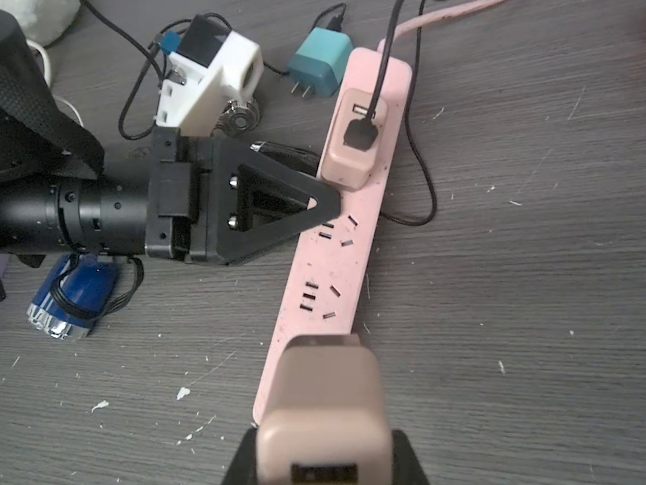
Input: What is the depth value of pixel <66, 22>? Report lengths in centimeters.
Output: 52.2 cm
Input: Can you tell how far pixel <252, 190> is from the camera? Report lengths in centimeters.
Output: 22.6 cm
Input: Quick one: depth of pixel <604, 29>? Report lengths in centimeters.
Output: 26.3 cm
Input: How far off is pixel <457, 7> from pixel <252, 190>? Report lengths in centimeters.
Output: 23.2 cm
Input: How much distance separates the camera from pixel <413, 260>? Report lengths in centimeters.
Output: 26.4 cm
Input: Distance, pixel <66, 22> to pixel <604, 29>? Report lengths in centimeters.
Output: 60.7 cm
